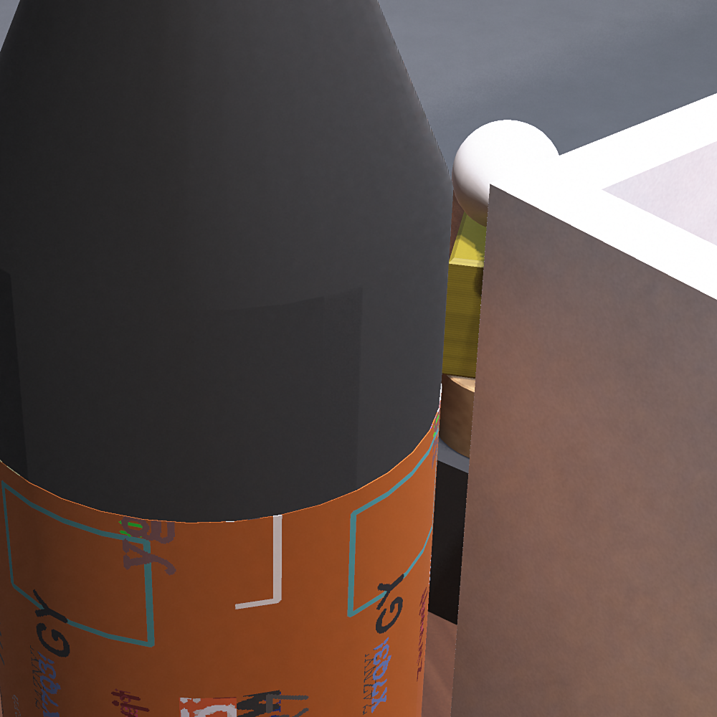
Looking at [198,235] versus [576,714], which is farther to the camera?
[576,714]

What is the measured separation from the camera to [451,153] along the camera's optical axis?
2.280m

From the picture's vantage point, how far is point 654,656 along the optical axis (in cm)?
32.3

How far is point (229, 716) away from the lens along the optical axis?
0.935ft

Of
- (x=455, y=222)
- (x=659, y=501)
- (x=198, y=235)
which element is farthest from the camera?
(x=455, y=222)

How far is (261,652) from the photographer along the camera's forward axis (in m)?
0.279

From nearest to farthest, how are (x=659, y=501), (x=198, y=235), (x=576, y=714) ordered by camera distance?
(x=198, y=235), (x=659, y=501), (x=576, y=714)

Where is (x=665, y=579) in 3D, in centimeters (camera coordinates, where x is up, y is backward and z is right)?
(-3.8, -31.4, 5.3)

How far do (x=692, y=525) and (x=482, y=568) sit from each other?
0.060 m

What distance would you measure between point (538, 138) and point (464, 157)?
0.018 metres

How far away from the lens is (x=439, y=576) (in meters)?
0.470

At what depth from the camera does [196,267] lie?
244mm

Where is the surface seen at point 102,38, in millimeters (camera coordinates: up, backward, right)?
(42, -241, -34)

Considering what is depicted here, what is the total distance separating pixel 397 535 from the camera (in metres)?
0.286

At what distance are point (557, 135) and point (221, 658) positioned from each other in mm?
2100

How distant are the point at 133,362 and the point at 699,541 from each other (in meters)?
0.107

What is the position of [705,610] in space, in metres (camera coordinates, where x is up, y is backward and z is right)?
(-0.043, -0.309, 0.059)

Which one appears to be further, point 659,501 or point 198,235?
point 659,501

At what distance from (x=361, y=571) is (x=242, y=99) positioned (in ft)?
0.262

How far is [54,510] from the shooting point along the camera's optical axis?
0.270m

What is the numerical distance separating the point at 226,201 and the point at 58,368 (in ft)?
0.116

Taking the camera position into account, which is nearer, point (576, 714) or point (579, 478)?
point (579, 478)

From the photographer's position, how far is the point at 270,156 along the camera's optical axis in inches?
9.59
